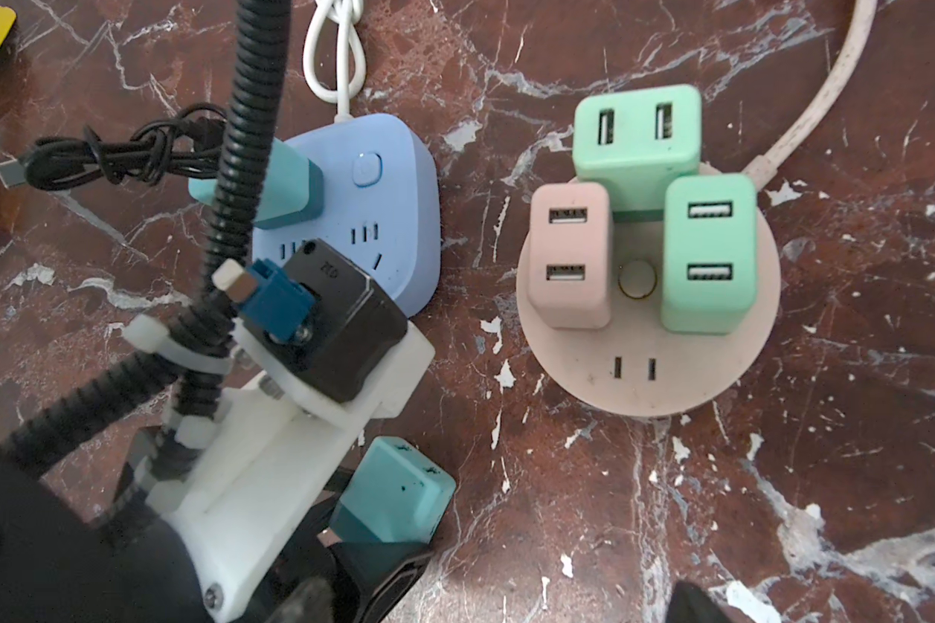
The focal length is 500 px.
Suppose the plug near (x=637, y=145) was accidentally set down in the blue power strip's spot. To return it, should it go left or right in this view? right
Suppose the plug is pushed on its right side, camera view. Does it slide toward the blue power strip? yes
If both were identical tools, which would look smaller to this wrist camera, the plug or the blue power strip? the blue power strip
